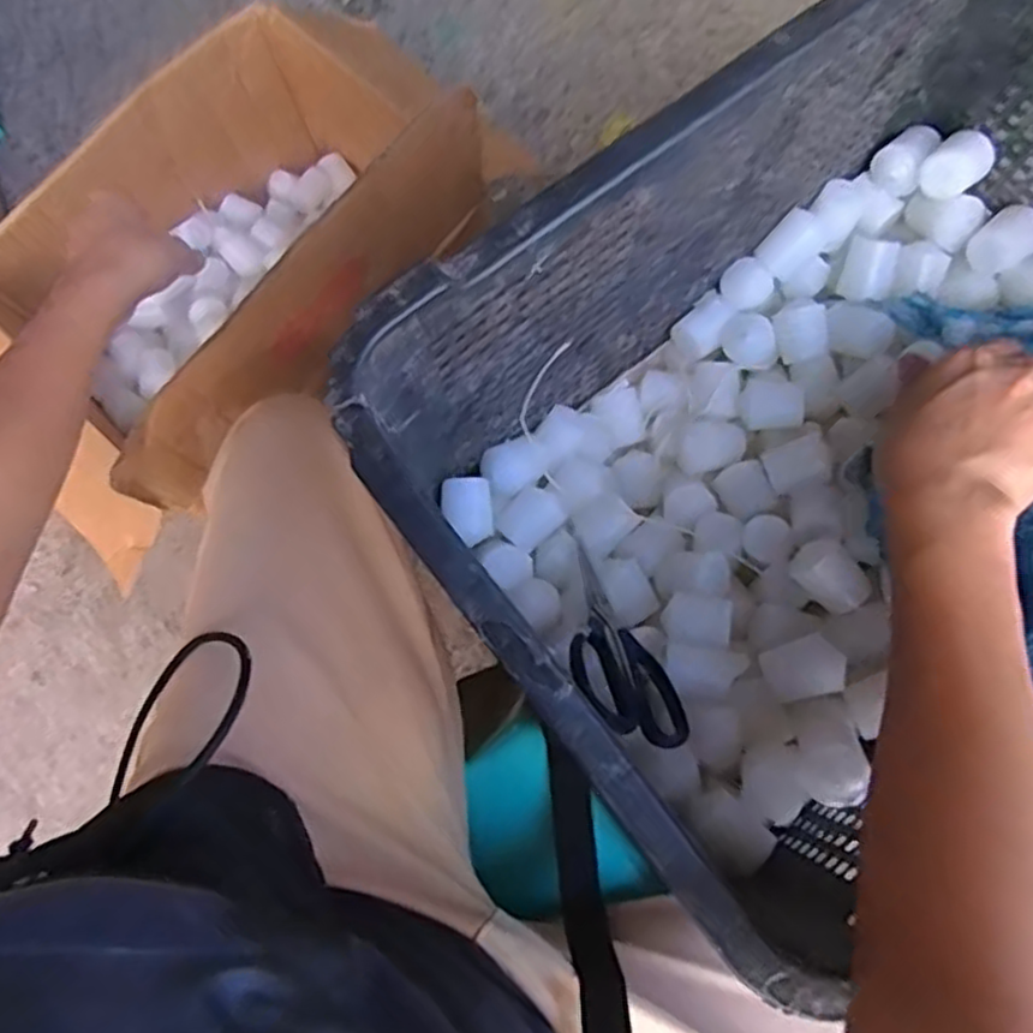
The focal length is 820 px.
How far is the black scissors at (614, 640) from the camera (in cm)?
53.8
